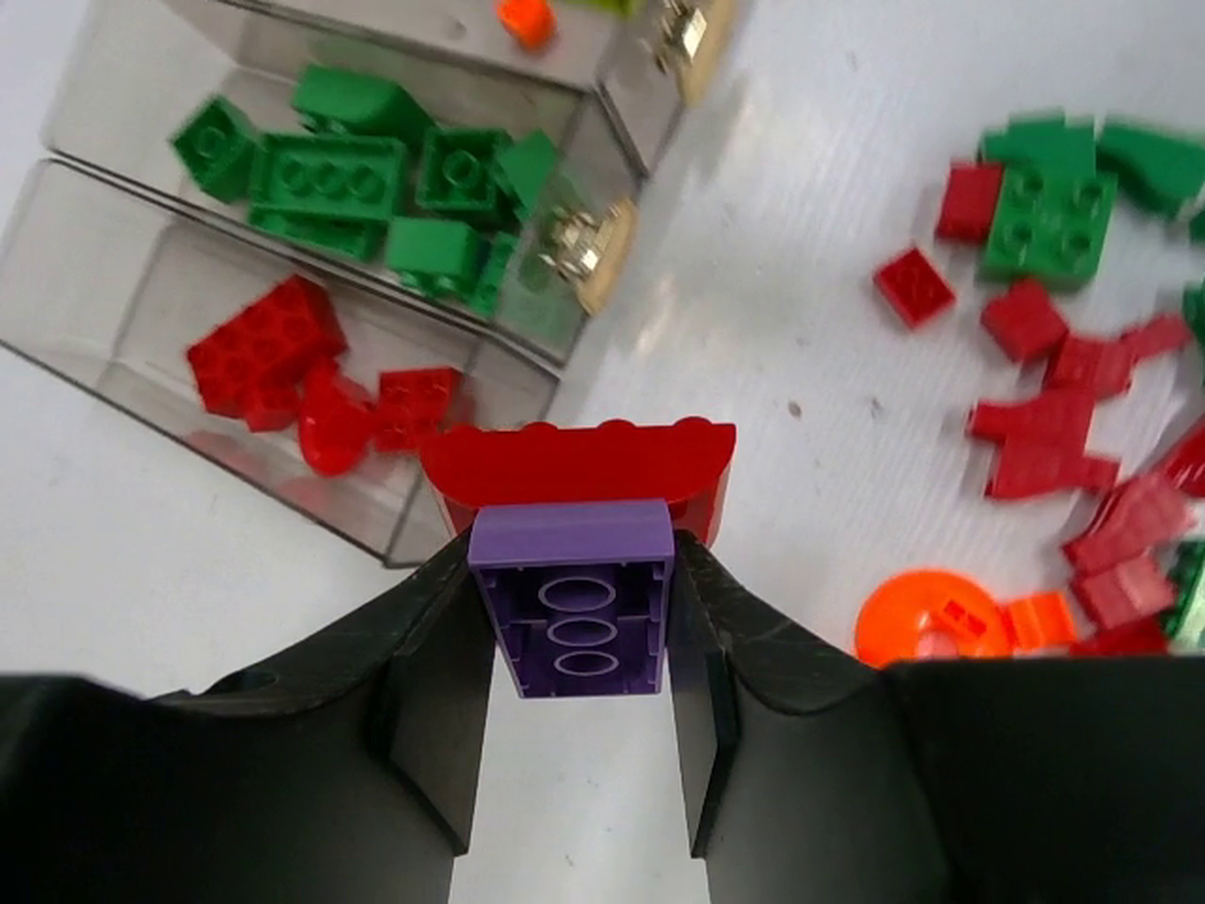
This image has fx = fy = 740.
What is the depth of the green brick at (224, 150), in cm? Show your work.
Physical span ≈ 3.5 cm
Opposite edges: (194, 181), (250, 125)
Span in the image = √((250 - 194)² + (181 - 125)²) = 79 px
Distance from the camera = focal length · physical span / span in the image = 740 · 3.5 / 79 = 32.8 cm
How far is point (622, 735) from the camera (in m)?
0.26
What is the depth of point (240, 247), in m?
0.34
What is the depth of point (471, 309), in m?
0.29
